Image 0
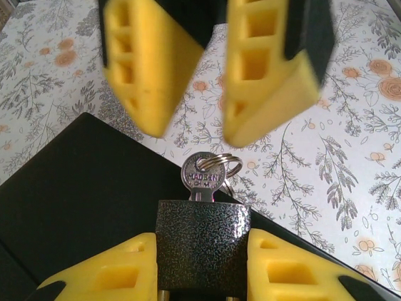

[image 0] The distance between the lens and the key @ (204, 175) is 0.10 meters.
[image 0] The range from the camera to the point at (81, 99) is 0.41 meters.
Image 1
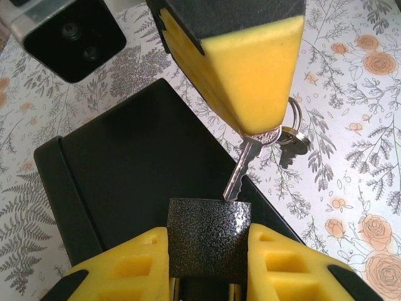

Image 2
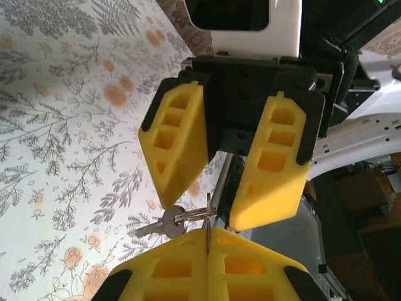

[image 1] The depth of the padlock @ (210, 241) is 0.09 meters.
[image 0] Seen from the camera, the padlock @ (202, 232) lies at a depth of 0.09 meters.
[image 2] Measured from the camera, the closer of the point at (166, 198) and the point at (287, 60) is the point at (166, 198).
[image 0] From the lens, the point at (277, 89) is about 0.09 meters away.
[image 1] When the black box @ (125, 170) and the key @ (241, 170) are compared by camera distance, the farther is the black box.
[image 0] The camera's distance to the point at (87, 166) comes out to 0.13 meters.
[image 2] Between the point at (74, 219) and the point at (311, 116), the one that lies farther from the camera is the point at (74, 219).
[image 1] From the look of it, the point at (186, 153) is 0.12 meters from the camera.
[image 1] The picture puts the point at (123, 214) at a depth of 0.11 meters.
